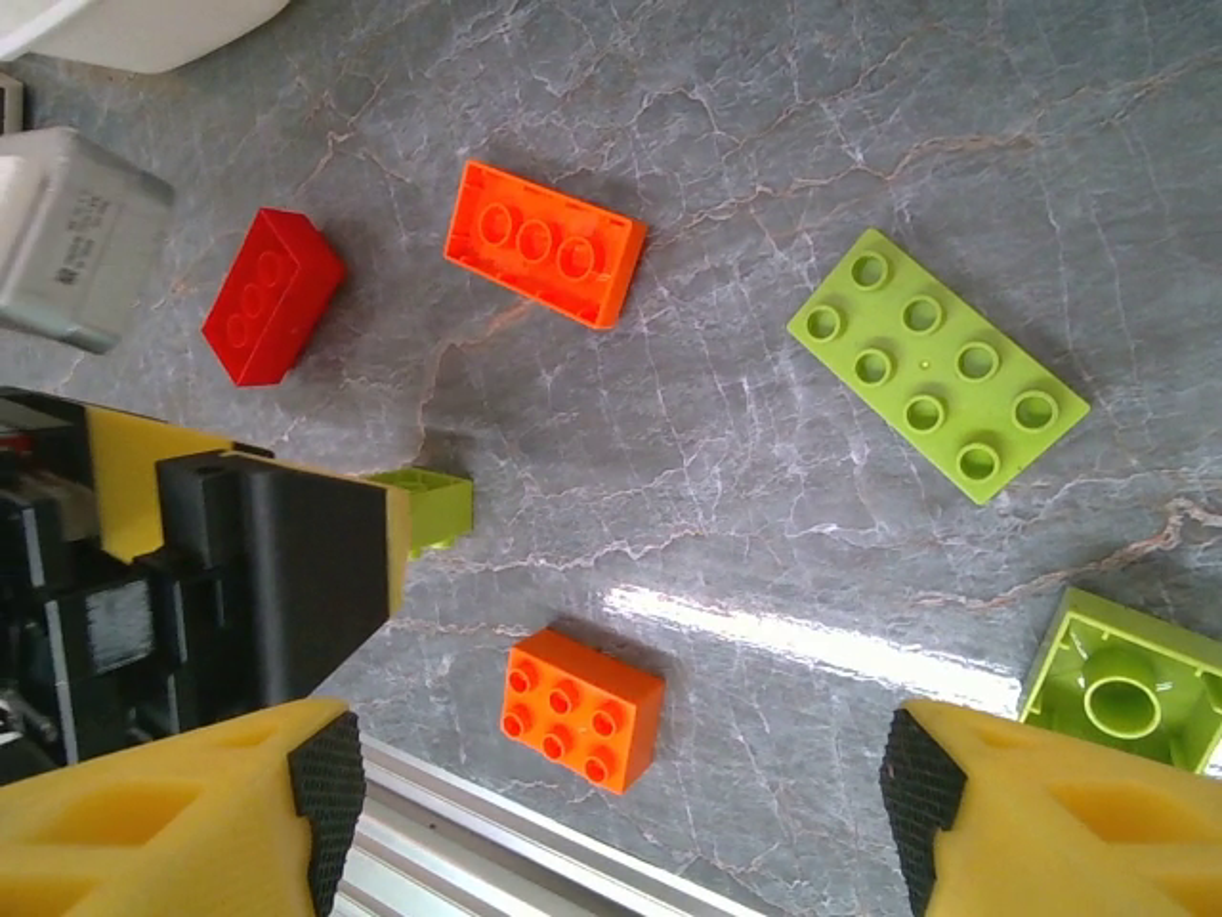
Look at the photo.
<question>Is the orange brick more than 2 centimetres wide, edge to edge? Reply YES or NO.</question>
<answer>YES</answer>
<question>Need to know how long the orange brick is before moving on. Use cm.</question>
<answer>5.2 centimetres</answer>
<question>Tell me the distance from the viewpoint to the orange brick. Use cm.</question>
<answer>22.8 centimetres</answer>
